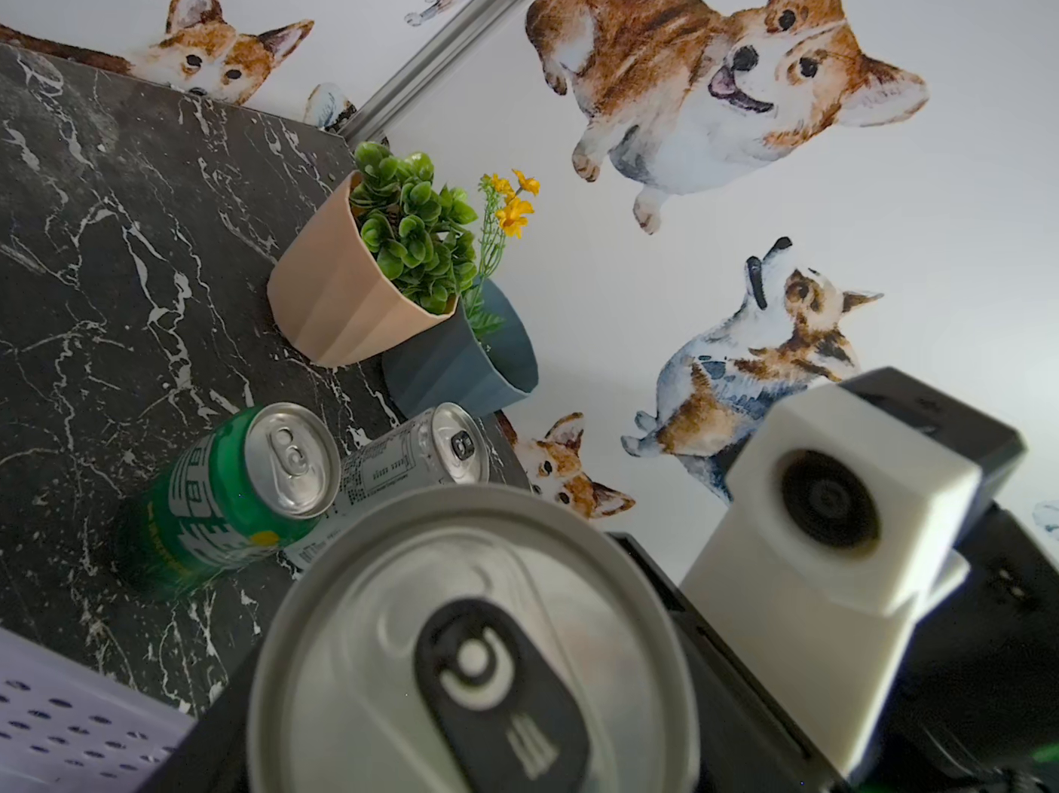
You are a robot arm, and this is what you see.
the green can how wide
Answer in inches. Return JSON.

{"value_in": 2.3}

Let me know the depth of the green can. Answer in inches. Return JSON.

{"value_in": 8.6}

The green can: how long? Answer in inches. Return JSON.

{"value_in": 4.9}

